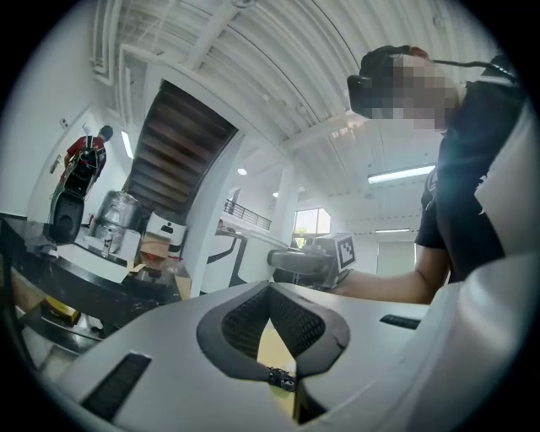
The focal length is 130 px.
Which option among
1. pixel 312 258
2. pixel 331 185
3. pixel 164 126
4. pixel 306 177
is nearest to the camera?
pixel 312 258

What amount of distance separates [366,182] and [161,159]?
3.742 metres

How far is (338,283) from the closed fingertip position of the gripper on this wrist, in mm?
185

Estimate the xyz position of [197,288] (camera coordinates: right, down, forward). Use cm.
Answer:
(-68.1, 66.5, 101.0)

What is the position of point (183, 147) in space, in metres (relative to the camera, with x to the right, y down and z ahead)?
(-1.304, -1.058, 1.551)

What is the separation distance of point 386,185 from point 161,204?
449.1 centimetres

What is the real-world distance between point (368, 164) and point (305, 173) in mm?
1105

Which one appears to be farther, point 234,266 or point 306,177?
point 306,177

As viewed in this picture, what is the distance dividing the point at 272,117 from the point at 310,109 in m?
0.510

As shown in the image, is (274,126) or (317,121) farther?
(274,126)

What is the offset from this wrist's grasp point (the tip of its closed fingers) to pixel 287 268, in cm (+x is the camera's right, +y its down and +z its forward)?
(1.7, 2.5, 7.8)

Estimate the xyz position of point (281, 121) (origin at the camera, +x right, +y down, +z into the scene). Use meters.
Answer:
(0.143, -1.316, 1.491)

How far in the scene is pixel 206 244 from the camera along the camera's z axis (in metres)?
1.122

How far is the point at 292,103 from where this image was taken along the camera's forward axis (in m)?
1.225

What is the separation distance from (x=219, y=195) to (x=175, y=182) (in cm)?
142.5

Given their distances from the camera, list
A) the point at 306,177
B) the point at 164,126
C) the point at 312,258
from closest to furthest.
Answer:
the point at 312,258 < the point at 164,126 < the point at 306,177

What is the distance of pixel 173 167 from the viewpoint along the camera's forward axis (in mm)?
1745

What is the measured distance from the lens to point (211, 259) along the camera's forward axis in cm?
138.4

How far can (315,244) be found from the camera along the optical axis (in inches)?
10.28

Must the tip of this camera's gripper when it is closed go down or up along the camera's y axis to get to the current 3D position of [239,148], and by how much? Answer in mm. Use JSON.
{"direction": "up", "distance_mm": 916}

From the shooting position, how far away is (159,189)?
1.874 metres

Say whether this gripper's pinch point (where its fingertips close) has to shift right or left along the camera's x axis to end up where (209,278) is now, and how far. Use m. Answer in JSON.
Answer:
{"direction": "left", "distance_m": 0.715}

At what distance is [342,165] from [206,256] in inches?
95.87

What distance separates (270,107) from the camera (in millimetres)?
1324

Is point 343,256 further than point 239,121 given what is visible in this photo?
No

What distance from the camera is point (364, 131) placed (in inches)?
50.40

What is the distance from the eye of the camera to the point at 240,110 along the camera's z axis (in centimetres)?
123.7
